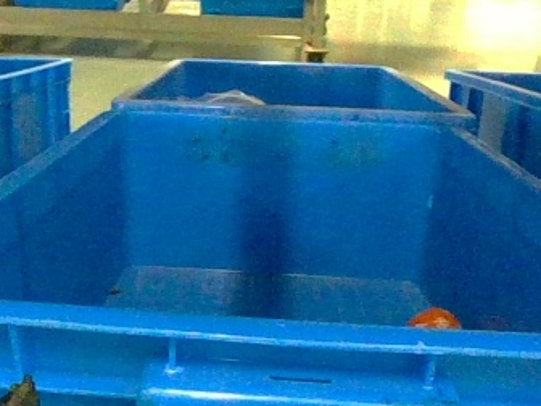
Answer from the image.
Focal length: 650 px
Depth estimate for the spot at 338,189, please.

Measured from the camera, the spot at 338,189 is 61.6 cm away.

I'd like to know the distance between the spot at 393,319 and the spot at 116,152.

A string stretched from the spot at 393,319 to the spot at 116,152 would measure 29.0 cm.

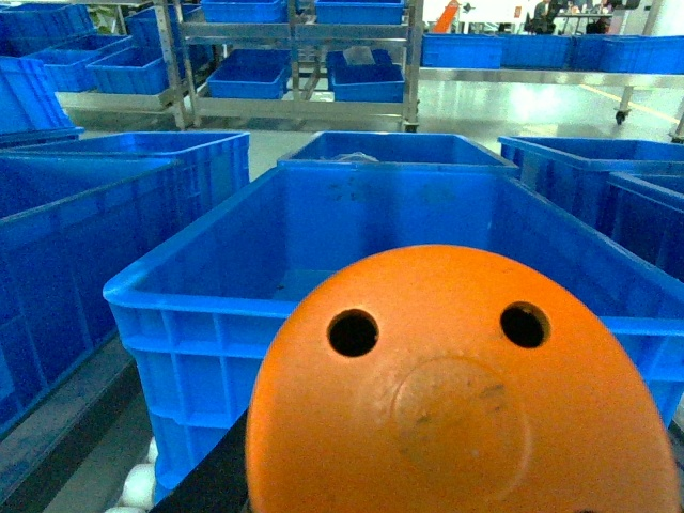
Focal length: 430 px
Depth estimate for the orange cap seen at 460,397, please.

Measured from the camera, the orange cap seen at 460,397 is 6.5 cm away.

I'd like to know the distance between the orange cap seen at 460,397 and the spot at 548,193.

A string stretched from the orange cap seen at 460,397 to the spot at 548,193 would measure 77.1 cm.

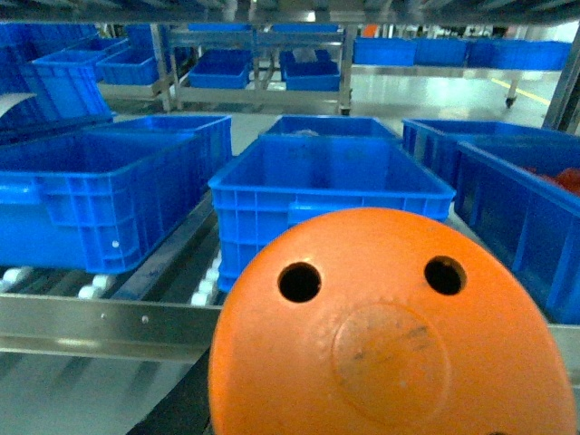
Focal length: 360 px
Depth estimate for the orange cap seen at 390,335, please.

Measured from the camera, the orange cap seen at 390,335 is 7.1 cm away.

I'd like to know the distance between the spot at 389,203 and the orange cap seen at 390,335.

A string stretched from the spot at 389,203 to the orange cap seen at 390,335 would measure 40.3 cm.

